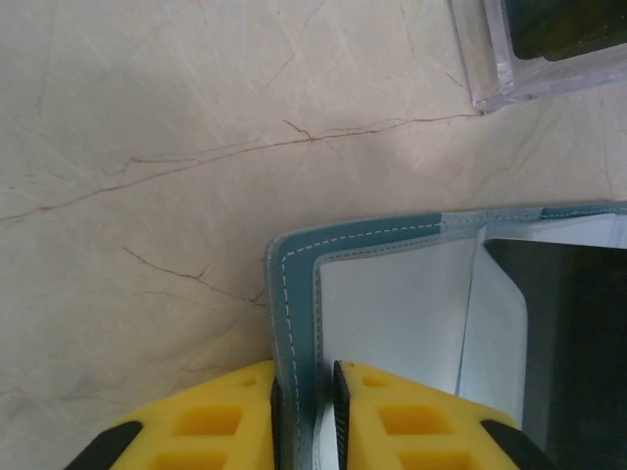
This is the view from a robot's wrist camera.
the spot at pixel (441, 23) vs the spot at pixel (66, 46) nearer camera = spot at pixel (66, 46)
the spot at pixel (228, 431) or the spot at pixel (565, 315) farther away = spot at pixel (565, 315)
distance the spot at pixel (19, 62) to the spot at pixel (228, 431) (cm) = 7
